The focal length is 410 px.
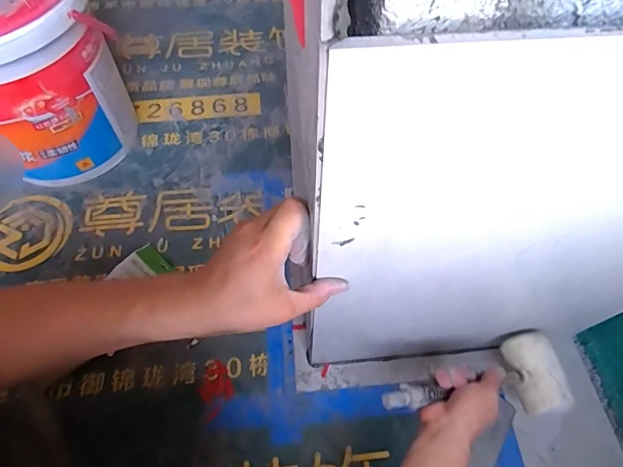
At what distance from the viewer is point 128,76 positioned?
97.3 centimetres

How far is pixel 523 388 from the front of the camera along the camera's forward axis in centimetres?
55.8

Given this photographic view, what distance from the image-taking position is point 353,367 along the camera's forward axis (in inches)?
26.10

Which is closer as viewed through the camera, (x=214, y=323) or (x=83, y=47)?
(x=214, y=323)

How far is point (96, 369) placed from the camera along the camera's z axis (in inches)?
25.39

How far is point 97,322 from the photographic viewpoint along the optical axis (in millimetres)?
319

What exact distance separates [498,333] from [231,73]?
0.799 metres

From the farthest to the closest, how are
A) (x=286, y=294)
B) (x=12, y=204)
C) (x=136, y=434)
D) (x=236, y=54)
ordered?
(x=236, y=54) > (x=12, y=204) > (x=136, y=434) > (x=286, y=294)

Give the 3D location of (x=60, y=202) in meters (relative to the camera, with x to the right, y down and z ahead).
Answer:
(-0.485, -0.061, 0.799)

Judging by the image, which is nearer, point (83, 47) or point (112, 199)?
point (83, 47)

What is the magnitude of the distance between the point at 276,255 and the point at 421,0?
7.76 inches

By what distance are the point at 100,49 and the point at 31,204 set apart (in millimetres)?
325

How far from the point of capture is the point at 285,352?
66.9 centimetres

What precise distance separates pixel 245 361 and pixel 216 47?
0.770 meters

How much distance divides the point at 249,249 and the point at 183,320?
0.267ft

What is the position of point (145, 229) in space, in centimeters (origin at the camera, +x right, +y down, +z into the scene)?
(-30.8, -0.8, 76.5)

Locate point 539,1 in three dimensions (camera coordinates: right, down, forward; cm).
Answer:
(9.7, -9.9, 17.3)

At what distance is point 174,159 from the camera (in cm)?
84.7

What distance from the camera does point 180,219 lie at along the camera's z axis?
2.561 feet

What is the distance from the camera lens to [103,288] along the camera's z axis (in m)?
0.334

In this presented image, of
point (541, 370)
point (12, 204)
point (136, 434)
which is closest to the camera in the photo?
point (541, 370)

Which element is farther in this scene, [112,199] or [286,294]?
[112,199]

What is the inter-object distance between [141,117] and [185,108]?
0.314 ft
